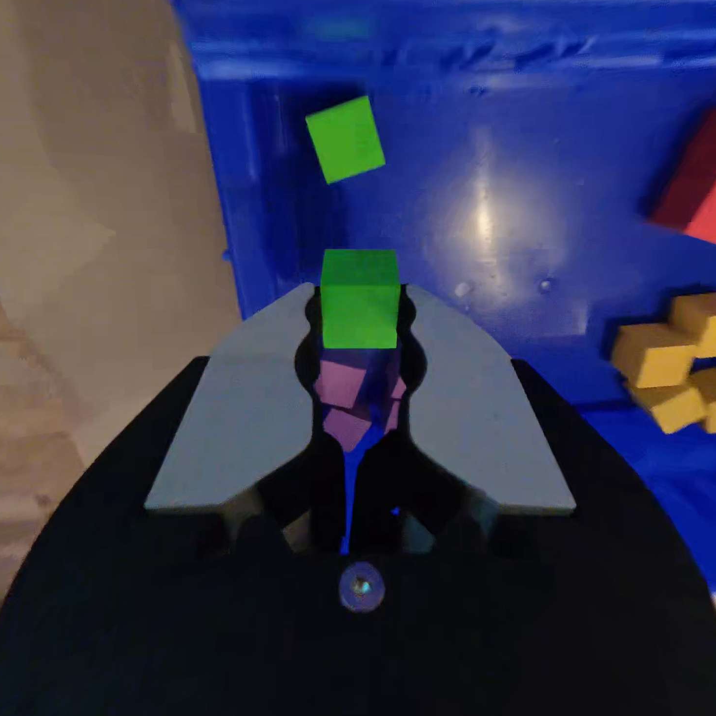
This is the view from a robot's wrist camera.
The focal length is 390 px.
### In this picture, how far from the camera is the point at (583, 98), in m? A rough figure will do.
approx. 0.16 m

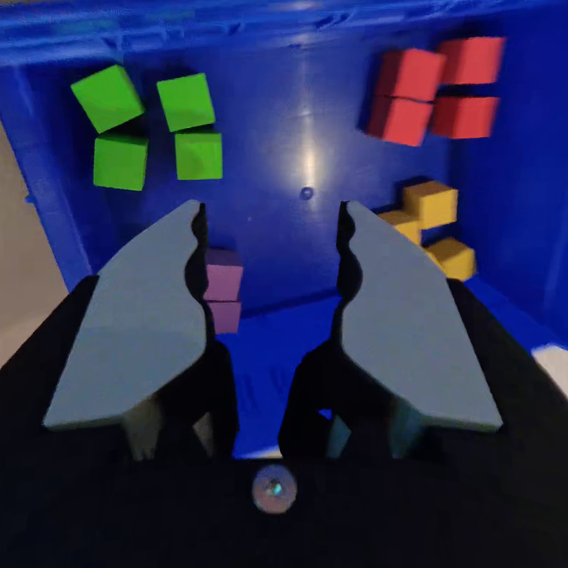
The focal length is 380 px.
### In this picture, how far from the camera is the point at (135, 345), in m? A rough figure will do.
approx. 0.08 m

